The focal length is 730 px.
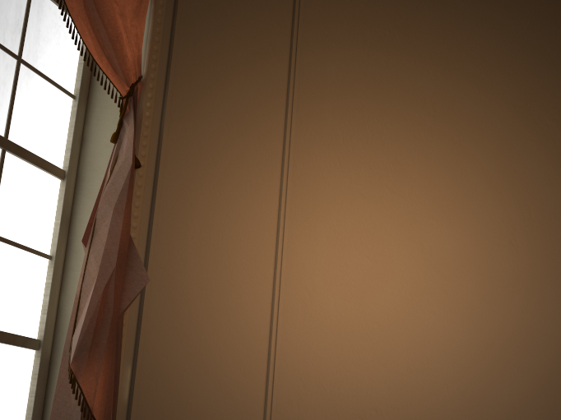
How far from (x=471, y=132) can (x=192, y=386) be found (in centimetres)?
219

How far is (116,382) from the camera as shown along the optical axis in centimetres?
240

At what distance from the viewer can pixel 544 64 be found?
4321mm

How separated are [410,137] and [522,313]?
44.1 inches

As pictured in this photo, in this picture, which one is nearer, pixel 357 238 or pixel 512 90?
pixel 357 238

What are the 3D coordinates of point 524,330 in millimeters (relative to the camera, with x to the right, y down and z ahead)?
(1302, 637, 3761)

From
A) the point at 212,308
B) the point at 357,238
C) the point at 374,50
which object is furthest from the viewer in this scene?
the point at 374,50

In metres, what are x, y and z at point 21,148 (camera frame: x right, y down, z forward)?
(-0.86, -0.20, 2.58)

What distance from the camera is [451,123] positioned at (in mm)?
3982

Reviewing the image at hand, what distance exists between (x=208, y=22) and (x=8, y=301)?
1398 millimetres

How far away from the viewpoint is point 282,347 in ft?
10.1

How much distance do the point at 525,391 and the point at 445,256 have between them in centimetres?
83

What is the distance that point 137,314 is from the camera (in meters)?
2.60

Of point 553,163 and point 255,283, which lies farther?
point 553,163

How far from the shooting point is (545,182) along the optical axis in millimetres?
4074

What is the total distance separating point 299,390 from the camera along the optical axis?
309cm

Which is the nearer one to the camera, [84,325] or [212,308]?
[84,325]

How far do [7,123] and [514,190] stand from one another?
2.64 m

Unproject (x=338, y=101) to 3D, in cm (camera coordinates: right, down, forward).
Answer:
(29, -53, 362)

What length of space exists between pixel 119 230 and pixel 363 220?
1.41 m

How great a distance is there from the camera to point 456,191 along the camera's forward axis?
387 cm

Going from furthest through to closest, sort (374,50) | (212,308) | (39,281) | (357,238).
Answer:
(374,50), (357,238), (212,308), (39,281)

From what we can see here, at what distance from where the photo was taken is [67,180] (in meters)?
2.76
